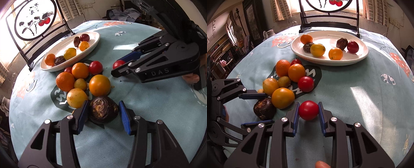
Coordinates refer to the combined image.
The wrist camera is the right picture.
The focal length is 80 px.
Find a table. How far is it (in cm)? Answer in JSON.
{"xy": [356, 90], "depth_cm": 13.3}
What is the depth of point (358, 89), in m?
0.132
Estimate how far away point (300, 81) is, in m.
0.145
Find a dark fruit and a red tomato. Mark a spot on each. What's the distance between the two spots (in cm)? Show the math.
Dark fruit: at (264, 109), depth ≈ 11.7 cm
Red tomato: at (308, 110), depth ≈ 10.2 cm
Difference across the image ≈ 7.7 cm
Depth difference = 11.7 - 10.2 = 1.5 cm
Straight-line distance = sqrt(difference across the image^2 + depth difference^2) = sqrt(7.7^2 + 1.5^2) = 7.8 cm
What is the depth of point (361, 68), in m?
0.164
